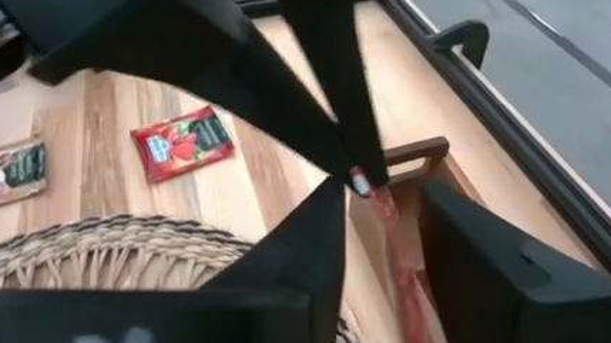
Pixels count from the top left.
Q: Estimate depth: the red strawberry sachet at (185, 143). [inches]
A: 16.0 inches
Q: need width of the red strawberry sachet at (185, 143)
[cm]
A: 7.3 centimeters
